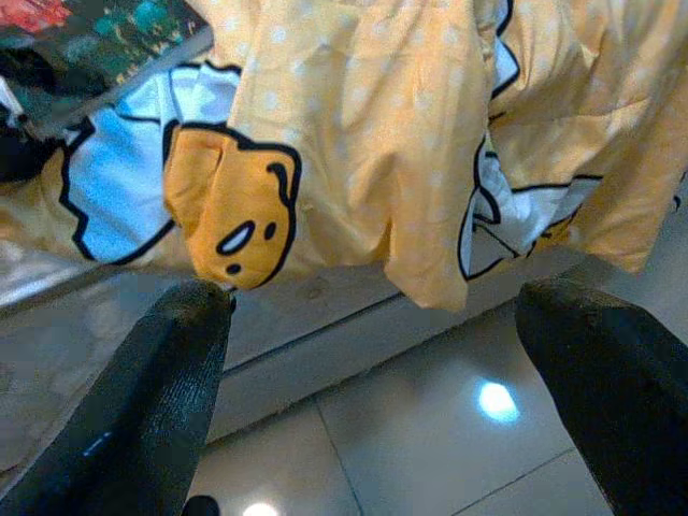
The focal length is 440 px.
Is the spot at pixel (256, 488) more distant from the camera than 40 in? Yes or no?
no
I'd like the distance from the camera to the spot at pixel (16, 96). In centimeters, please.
28.5 cm
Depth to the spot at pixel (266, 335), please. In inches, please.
19.1 in
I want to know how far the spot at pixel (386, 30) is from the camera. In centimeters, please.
30.0 cm
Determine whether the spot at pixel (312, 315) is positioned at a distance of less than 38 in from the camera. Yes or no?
yes
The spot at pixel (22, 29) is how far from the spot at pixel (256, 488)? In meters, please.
0.660 m
